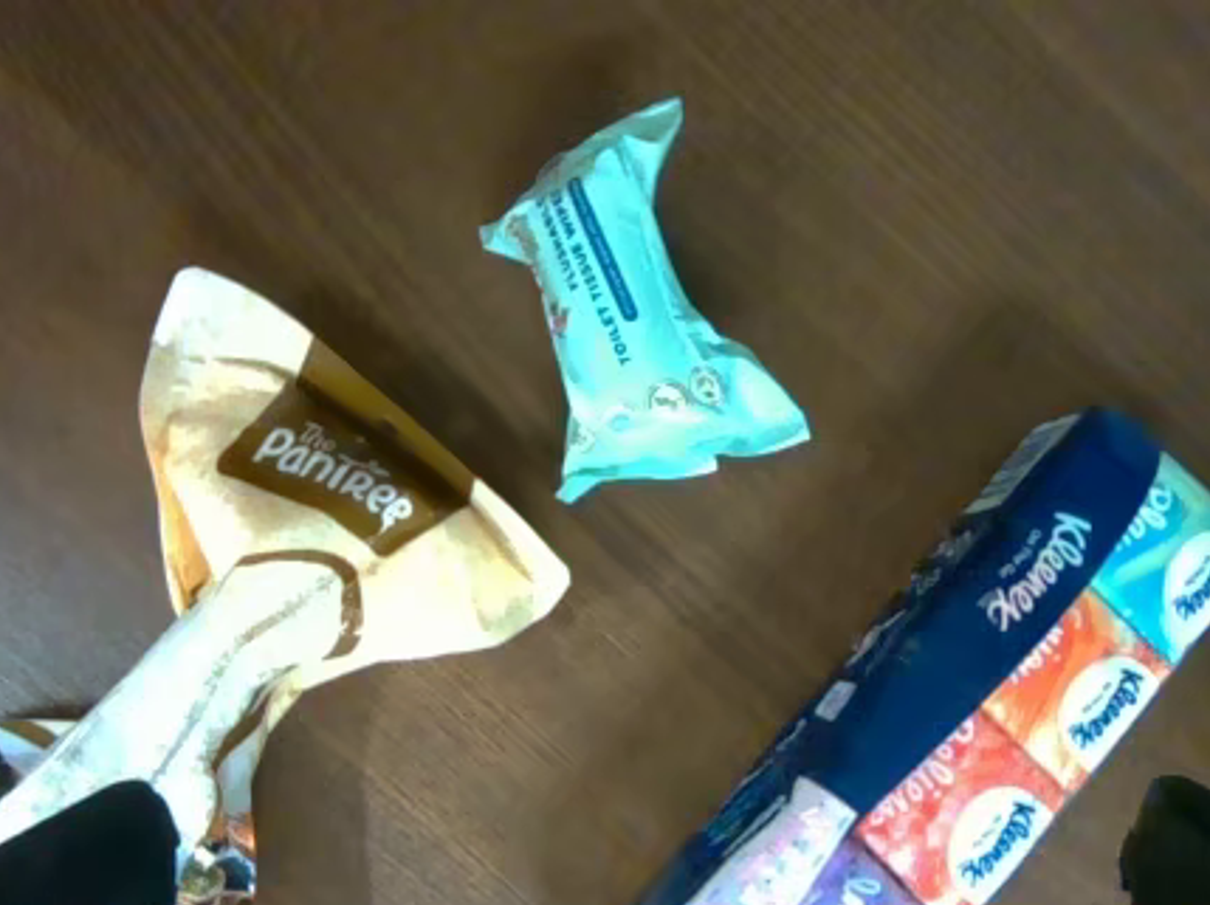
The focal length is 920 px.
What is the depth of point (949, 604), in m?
0.284
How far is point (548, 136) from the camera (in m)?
0.336
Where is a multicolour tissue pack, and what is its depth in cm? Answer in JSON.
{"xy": [884, 819], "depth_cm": 26.7}
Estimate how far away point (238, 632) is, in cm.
25.6
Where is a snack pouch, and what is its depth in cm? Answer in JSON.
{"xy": [356, 562], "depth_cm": 27.1}
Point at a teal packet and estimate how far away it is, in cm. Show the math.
Pixel: (675, 398)
Endpoints: (563, 155), (689, 475)
Span in the image = √((689 − 563)² + (475 − 155)²) = 344 px
Physical span ≈ 11.0 cm
Depth = focal length × physical span / span in the image = 920 × 11.0 / 344 = 29.4 cm
